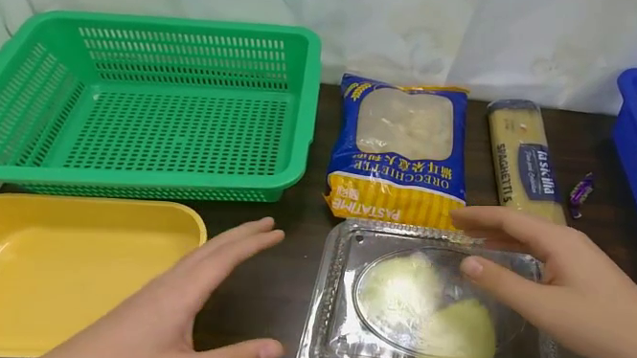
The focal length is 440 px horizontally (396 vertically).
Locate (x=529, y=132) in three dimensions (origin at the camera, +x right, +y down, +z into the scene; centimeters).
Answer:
(28.3, -7.0, 56.3)

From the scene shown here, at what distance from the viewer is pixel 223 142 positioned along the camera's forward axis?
0.60 meters

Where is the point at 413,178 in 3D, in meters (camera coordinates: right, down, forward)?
(0.110, 0.000, 0.505)

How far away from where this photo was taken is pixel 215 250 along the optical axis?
1.081ft

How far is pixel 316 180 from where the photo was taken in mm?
573

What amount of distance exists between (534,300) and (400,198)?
0.24 metres

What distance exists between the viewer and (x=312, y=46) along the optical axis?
55.2cm

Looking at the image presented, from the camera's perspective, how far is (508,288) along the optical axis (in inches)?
10.90

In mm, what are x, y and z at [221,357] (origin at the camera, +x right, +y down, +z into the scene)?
(-61, 128, 300)

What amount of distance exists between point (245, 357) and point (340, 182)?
244mm

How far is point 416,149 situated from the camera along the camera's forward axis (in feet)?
1.75

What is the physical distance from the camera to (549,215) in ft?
1.61

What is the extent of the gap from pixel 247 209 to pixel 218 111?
0.17 metres

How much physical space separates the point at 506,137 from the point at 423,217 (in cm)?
18.0

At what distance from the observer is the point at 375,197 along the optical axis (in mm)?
495

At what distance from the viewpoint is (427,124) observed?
561 millimetres

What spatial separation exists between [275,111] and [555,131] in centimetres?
42.1

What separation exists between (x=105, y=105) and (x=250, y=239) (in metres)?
0.41
